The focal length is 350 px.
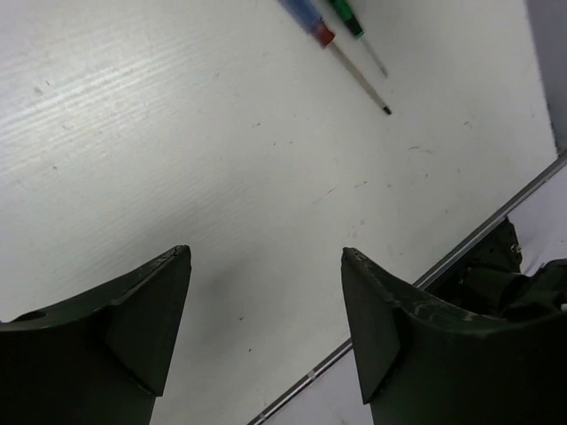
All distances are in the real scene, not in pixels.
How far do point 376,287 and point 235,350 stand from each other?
26.2 centimetres

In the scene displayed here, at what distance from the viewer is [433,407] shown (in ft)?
0.219

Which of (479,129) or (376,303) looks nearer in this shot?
(376,303)

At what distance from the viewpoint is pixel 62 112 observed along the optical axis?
0.802 feet

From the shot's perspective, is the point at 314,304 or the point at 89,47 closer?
the point at 89,47

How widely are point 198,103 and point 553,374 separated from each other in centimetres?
28.2

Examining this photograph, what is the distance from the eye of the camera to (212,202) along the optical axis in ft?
0.977

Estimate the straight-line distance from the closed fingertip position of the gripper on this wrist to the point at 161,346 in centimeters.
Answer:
5.4

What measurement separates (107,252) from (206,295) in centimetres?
9.0

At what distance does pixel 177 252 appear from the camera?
13.5cm

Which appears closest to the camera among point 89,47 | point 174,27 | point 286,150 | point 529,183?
point 89,47

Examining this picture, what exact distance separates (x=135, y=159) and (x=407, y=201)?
28.4 centimetres

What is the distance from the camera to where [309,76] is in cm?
31.8

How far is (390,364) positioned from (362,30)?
0.326m

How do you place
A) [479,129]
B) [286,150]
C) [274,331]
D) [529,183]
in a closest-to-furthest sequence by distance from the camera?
[286,150] < [274,331] < [479,129] < [529,183]

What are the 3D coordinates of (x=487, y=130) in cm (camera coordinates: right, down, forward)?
(25.9, -10.5, 42.4)

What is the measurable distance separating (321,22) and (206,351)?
1.025ft

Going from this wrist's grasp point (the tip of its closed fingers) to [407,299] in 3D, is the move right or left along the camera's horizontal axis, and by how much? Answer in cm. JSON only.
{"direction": "right", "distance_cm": 3.8}

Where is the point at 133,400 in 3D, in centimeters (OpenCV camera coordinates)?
(-3.9, 5.0, 9.4)

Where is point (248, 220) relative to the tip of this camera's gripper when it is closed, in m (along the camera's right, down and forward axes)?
(-0.020, -0.013, 0.164)

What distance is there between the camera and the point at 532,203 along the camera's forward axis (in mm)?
477

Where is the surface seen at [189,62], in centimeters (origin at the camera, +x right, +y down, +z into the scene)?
(-6.9, -12.2, 27.4)

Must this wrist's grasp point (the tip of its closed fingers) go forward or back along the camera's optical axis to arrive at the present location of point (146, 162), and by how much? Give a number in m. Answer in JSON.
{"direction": "forward", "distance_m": 0.123}

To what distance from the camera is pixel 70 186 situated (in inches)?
9.96

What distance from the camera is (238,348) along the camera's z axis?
0.328 m

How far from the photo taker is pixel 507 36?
414 millimetres

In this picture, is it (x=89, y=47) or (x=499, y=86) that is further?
(x=499, y=86)
